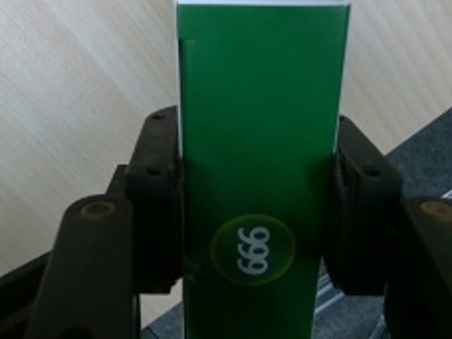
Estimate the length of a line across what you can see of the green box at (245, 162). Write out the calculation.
Actual size: about 2.8 cm
Opposite edges: (185, 162), (332, 162)
Apparent size = 332 - 185 = 147 px
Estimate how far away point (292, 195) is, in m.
0.084
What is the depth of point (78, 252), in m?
0.063
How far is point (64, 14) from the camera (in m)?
0.207
